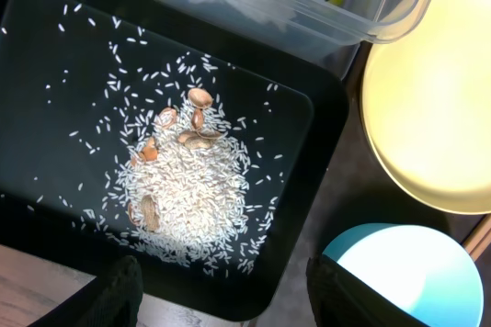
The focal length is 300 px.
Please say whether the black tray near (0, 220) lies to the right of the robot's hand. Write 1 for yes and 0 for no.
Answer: 0
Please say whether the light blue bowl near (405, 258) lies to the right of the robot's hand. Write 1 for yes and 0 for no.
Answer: 1
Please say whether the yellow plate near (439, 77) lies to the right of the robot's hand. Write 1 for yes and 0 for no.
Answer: 1
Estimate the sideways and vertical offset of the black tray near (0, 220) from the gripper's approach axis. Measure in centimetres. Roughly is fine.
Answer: Aligning the claw with the black tray near (0, 220) in the gripper's frame takes 16 centimetres to the left and 6 centimetres down.
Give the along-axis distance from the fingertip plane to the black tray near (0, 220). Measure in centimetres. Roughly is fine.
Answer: Close to 11 centimetres.
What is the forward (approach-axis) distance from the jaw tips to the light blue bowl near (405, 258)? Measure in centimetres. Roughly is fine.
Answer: Estimated 12 centimetres.
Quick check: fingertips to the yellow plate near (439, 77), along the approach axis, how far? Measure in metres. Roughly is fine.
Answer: Approx. 0.18 metres.
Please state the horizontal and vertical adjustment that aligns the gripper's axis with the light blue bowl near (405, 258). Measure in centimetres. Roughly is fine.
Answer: Move 15 centimetres to the right and 11 centimetres down.
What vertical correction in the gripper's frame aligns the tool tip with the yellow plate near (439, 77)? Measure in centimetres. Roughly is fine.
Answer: The up/down move of the end effector in its own frame that lines it up with the yellow plate near (439, 77) is 3 centimetres up.
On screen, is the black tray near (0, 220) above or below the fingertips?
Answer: The black tray near (0, 220) appears above the fingertips in the camera image.
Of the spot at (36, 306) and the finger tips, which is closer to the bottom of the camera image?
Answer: The spot at (36, 306) is closer to the bottom edge than the finger tips.
